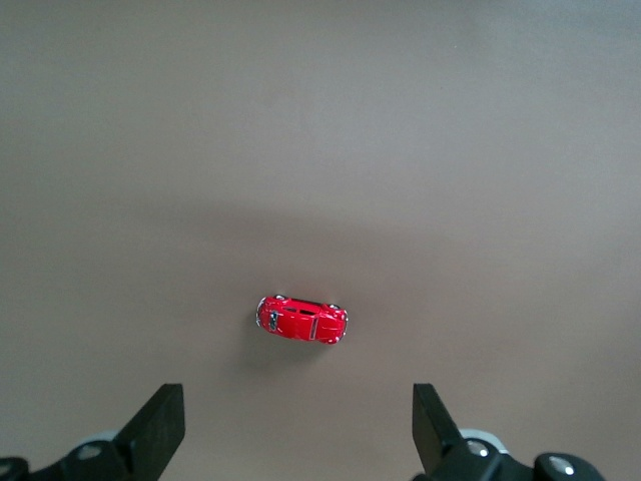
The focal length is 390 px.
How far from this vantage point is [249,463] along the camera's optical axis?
535mm

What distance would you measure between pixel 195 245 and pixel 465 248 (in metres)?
0.33

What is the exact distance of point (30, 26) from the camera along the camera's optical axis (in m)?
0.43

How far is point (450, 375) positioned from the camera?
512 mm

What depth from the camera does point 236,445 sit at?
1.739 ft

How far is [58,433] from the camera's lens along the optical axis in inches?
20.73

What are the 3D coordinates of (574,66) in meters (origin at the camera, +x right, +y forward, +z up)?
(0.290, 0.444, 0.206)

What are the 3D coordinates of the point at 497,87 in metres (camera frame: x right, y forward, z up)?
(0.202, 0.448, 0.183)

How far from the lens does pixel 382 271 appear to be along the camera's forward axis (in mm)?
487

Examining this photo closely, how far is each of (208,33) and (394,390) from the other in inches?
19.46

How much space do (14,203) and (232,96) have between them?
300 mm

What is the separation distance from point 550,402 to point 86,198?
65.5cm

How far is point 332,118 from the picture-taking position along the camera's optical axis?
1.488 ft

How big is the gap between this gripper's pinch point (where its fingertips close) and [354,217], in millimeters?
328

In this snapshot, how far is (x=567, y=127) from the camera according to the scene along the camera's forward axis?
456mm

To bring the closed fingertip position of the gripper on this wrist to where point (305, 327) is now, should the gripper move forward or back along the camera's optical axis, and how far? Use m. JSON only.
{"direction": "forward", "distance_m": 0.293}

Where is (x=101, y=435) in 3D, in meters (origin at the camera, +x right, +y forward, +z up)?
(-0.304, 0.527, -0.261)

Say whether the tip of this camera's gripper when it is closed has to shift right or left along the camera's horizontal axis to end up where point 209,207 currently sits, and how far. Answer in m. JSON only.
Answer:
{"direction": "left", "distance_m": 0.128}

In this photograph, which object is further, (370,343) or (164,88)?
(370,343)

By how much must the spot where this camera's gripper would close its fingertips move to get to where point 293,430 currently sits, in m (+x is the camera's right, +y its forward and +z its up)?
(-0.030, 0.362, -0.190)

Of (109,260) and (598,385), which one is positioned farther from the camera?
(598,385)

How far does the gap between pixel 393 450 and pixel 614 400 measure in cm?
30.6

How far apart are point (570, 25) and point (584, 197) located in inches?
7.80

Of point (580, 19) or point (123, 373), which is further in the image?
point (123, 373)

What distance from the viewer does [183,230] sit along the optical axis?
477 millimetres
